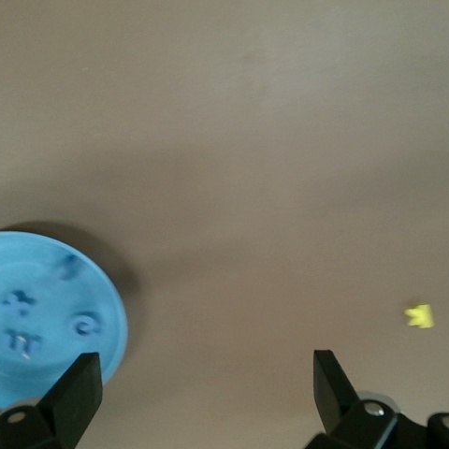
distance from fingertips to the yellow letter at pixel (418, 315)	35.6 cm
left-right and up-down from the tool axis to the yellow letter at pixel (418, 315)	right by 23.6 cm, then down by 7.7 cm
